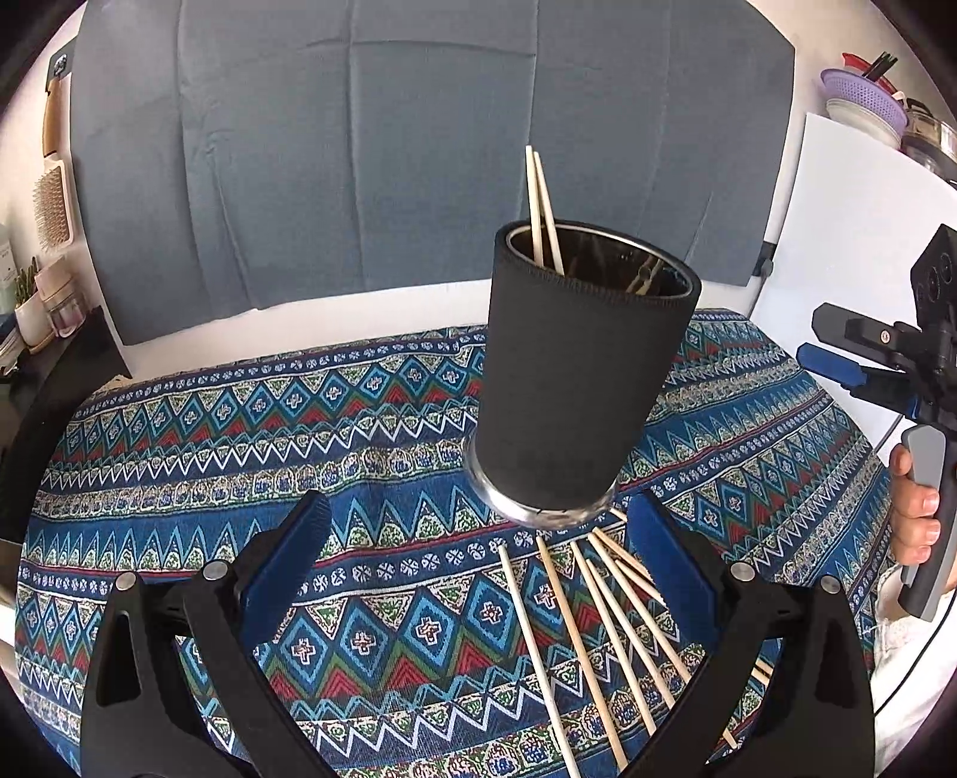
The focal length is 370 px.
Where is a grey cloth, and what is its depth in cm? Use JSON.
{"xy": [261, 155], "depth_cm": 28.3}
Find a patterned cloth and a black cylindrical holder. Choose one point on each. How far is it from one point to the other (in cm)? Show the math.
Patterned cloth: at (396, 658), depth ≈ 15.7 cm
Black cylindrical holder: at (579, 352), depth ≈ 15.1 cm
Difference in the image plane ≈ 18.2 cm
Depth difference = 15.7 - 15.1 = 0.6 cm
Straight-line distance = √(difference in the image plane² + depth difference²) = √(18.2² + 0.6²) = 18.2 cm
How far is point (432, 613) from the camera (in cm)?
18.0
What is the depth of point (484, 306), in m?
0.497
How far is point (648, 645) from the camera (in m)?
0.164
